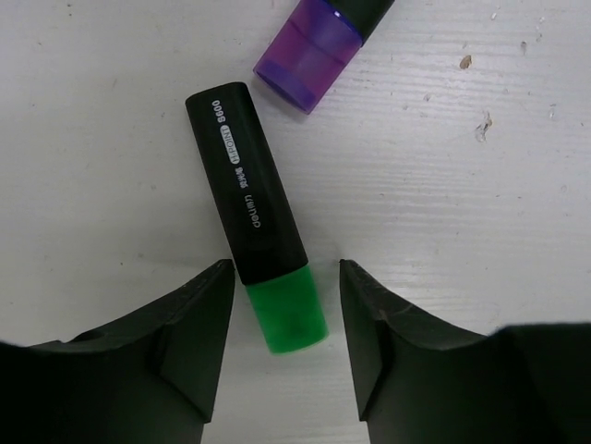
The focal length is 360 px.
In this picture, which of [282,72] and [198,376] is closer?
[198,376]

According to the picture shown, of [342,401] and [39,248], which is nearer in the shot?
[39,248]

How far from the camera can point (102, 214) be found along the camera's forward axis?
144 millimetres

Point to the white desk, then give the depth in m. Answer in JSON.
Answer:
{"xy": [480, 203], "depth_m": 0.153}

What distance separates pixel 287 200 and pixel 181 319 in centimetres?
7.4

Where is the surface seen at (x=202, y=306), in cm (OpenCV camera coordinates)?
(-2.7, 2.3, 10.2)

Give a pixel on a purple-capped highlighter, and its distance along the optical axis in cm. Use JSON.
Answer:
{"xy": [318, 41], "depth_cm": 12.4}

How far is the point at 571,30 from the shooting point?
0.14 meters

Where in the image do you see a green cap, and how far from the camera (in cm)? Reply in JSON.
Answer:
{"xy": [287, 312], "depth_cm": 13.8}

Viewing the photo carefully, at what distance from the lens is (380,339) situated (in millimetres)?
72

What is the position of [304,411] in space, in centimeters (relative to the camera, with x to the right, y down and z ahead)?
(0.3, 8.4, 16.4)

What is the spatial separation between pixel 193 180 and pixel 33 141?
6.2cm

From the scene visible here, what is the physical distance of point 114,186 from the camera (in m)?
0.14

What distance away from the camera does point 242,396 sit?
0.529ft

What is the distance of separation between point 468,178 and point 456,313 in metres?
0.06

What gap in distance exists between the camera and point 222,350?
0.13 metres

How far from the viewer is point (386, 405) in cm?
7.0

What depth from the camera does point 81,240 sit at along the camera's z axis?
0.14m

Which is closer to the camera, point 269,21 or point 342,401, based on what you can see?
point 269,21

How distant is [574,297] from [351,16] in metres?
0.15
